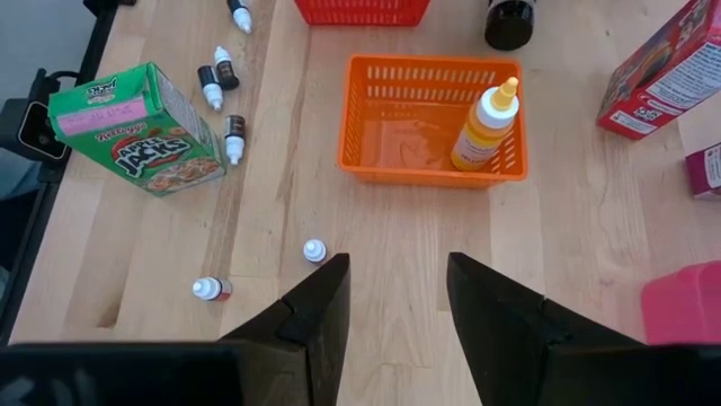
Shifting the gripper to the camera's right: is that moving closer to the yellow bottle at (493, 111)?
yes
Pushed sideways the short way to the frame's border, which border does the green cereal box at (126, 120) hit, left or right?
left
